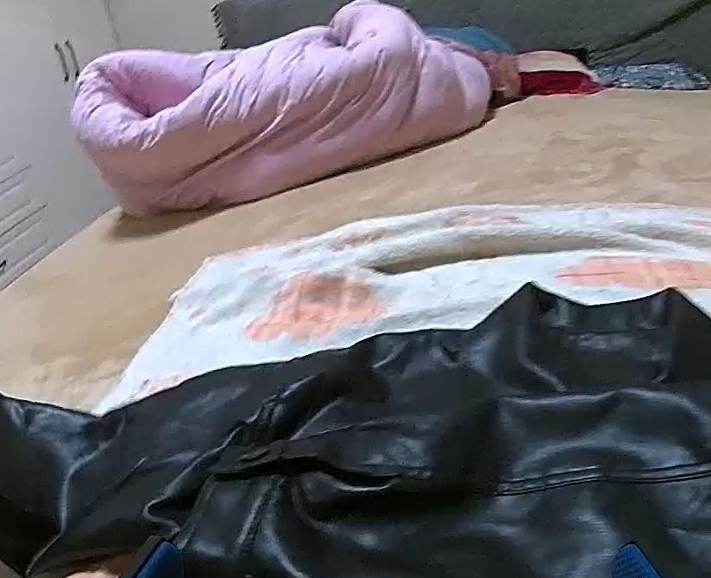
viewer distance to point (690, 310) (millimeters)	323
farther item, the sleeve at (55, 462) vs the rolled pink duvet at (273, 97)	rolled pink duvet
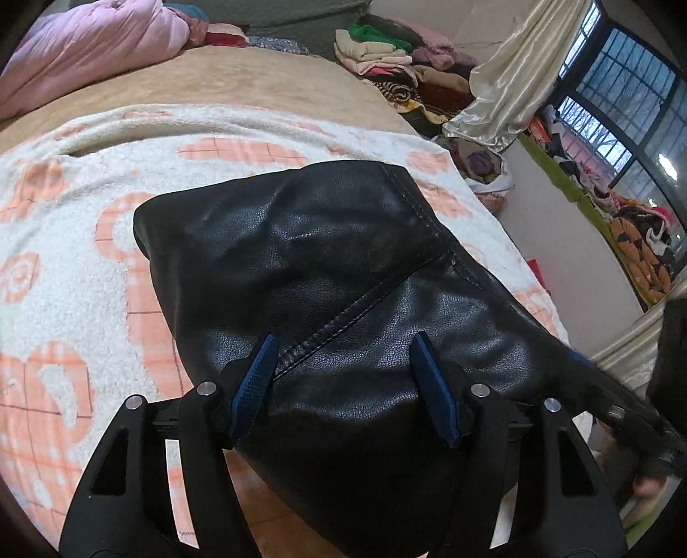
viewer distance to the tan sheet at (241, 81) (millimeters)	521
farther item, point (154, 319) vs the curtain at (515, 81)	curtain at (515, 81)
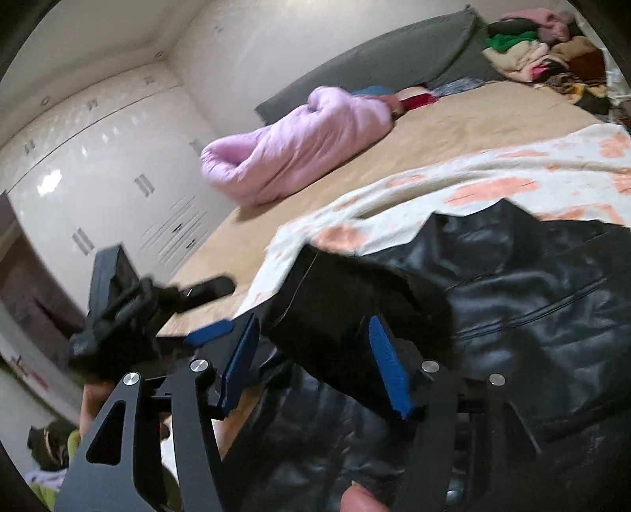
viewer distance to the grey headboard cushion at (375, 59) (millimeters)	1302
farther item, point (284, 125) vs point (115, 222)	point (115, 222)
